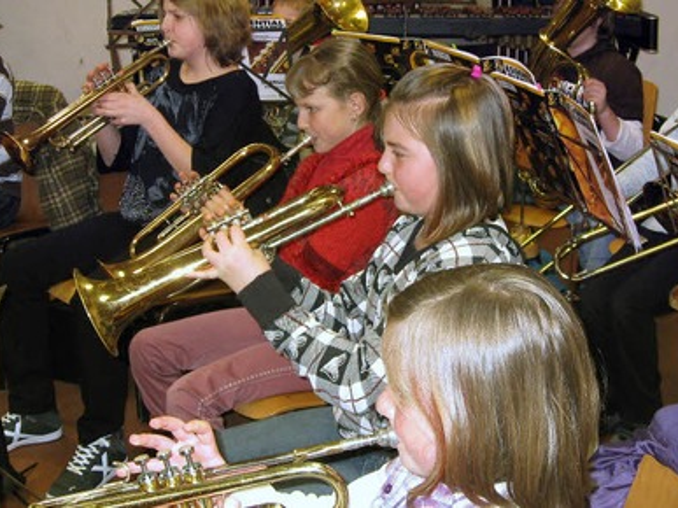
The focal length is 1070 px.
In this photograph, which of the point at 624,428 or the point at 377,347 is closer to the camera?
the point at 377,347

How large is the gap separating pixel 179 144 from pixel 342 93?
584 mm

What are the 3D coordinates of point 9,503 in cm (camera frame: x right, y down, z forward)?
(-90, 69, 300)

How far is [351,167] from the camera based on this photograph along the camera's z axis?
8.99ft

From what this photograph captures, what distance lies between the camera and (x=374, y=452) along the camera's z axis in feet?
7.09

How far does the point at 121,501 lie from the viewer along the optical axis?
5.12ft

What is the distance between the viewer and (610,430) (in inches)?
122

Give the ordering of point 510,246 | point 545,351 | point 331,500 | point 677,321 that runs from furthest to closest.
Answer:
point 677,321
point 510,246
point 331,500
point 545,351

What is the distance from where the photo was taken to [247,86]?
3304 millimetres

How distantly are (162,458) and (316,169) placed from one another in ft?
4.64

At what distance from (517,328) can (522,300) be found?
45mm

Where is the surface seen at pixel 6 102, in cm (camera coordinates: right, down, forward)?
(-113, -52, 372)

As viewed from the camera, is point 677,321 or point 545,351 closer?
point 545,351

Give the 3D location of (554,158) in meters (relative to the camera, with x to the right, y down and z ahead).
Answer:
(0.56, -0.25, 2.72)

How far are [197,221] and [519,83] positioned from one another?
3.02 feet

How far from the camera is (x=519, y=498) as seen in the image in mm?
1302

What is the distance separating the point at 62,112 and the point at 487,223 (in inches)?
68.1

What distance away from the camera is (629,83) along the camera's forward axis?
139 inches

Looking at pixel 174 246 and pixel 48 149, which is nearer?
pixel 174 246

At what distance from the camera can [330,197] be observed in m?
2.52

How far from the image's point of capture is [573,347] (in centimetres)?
132

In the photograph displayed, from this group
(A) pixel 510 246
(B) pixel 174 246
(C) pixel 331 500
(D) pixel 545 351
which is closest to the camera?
(D) pixel 545 351

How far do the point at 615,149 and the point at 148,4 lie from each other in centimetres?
327
